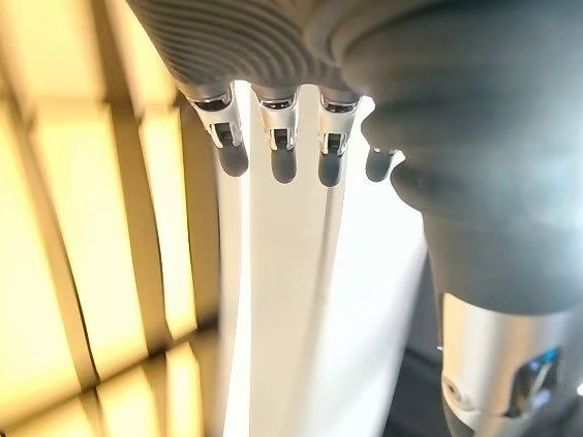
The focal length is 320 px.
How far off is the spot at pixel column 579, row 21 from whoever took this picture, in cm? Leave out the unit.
4.6
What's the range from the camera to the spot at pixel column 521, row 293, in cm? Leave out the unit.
6.5
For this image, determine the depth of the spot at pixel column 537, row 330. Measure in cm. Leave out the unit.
6.8
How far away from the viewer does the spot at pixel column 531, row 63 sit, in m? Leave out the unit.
0.049
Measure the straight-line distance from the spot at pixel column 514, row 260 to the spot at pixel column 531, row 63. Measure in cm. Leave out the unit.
3.5
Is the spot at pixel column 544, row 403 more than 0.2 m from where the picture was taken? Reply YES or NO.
NO
